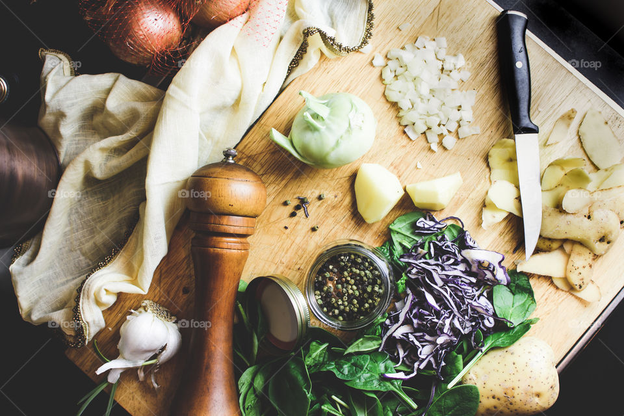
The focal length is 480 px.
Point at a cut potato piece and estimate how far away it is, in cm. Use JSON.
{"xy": [376, 192], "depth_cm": 41.0}
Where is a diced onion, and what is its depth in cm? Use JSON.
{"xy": [428, 89], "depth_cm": 42.3}
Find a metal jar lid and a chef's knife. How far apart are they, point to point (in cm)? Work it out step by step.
Metal jar lid: at (278, 312), depth ≈ 39.5 cm
Chef's knife: at (521, 119), depth ≈ 40.8 cm
Gap in the image plane ≈ 25.9 cm
Depth gap = 40.8 − 39.5 = 1.3 cm
Straight-line distance = √(gap in the image plane² + depth gap²) = √(25.9² + 1.3²) = 25.9 cm
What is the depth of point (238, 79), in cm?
40.8
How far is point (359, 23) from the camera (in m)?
0.423
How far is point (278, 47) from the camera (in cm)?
41.6
